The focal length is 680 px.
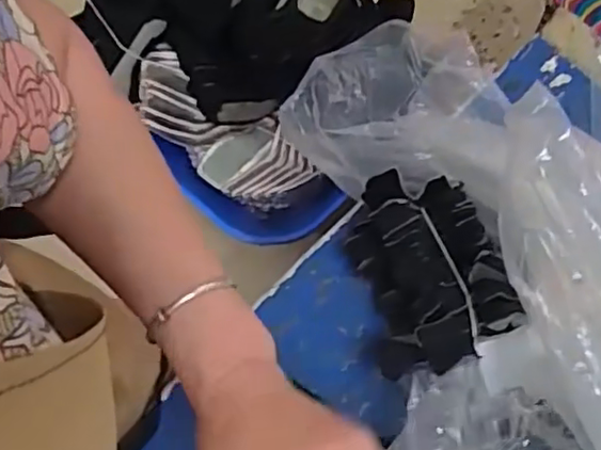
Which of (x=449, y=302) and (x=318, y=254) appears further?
(x=318, y=254)

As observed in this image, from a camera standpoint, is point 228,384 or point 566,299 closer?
point 228,384

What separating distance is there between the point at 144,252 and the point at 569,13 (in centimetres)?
51.6

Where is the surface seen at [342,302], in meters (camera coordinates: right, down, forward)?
(0.037, 0.068, 0.596)

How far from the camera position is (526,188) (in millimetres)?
415

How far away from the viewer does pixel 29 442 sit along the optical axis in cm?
22.4

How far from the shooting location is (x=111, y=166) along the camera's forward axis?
1.142 feet

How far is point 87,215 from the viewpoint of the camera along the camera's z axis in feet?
1.13

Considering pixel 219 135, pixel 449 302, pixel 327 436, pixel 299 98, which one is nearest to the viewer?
pixel 327 436

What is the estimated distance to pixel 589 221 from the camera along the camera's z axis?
382 mm

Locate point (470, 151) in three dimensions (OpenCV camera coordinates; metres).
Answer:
(0.129, -0.056, 0.507)

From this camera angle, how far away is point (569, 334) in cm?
41.0

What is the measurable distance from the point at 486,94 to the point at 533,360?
0.787ft

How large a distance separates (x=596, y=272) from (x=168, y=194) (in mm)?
250

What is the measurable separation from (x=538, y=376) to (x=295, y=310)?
21.5 centimetres

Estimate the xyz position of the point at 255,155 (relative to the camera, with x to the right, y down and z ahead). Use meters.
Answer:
(-0.078, -0.122, 1.188)

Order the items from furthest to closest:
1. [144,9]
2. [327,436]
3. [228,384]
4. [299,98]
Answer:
[144,9]
[299,98]
[228,384]
[327,436]

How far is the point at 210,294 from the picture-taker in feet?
1.14

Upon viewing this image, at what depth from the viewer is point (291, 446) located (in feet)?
0.99

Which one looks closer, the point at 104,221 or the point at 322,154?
the point at 104,221

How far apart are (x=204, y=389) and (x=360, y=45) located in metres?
0.38

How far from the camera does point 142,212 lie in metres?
0.35

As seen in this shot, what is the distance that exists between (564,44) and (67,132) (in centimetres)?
51.5
